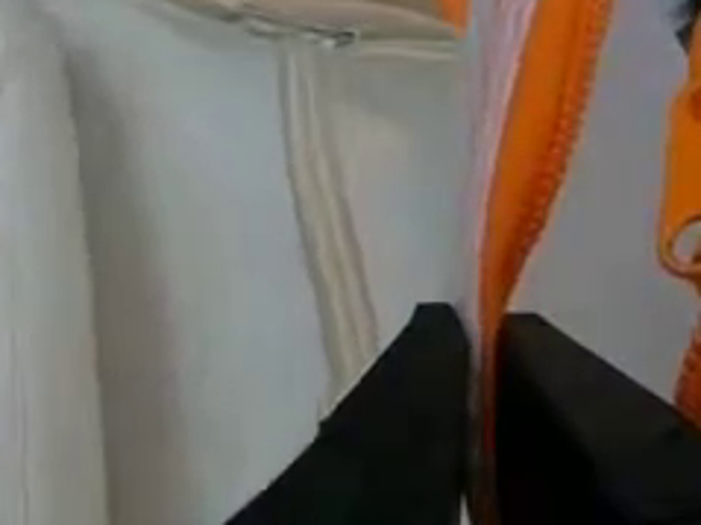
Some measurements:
<question>Which lies at the greater depth: the spot at x=48, y=476 or the spot at x=661, y=432? Reply in plain English.</question>
<answer>The spot at x=48, y=476 is the farther one.</answer>
<question>Tell me the distance from the viewpoint to the spot at x=19, y=309. A rough figure will do. Reply in plain English.</question>
<answer>Estimated at 0.17 m.</answer>
<question>Do you think the spot at x=30, y=415 or the spot at x=406, y=441 is closer to the camera? Reply in plain English.</question>
<answer>The spot at x=406, y=441, I think.</answer>
